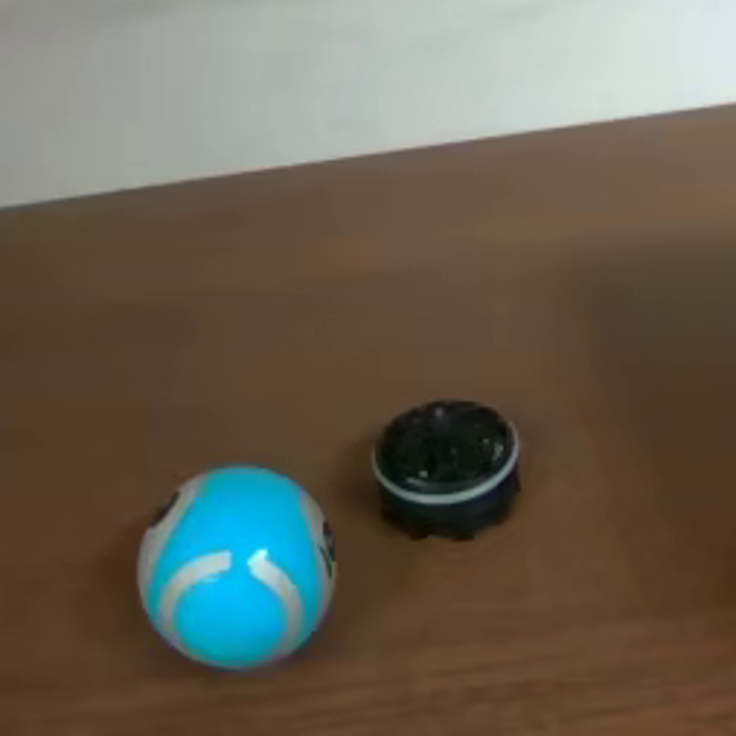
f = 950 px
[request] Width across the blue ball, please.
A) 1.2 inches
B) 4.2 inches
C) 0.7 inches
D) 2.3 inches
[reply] D
